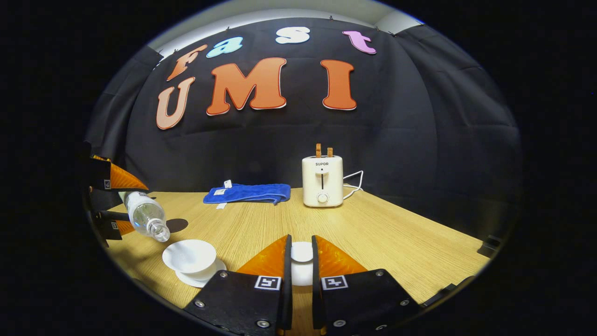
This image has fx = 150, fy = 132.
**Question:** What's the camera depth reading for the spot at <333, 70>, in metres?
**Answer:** 0.56 metres

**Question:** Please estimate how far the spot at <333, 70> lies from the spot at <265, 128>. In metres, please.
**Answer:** 0.47 metres

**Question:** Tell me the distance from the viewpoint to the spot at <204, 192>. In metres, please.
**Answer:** 0.65 metres

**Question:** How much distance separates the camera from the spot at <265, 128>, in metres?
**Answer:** 0.62 metres

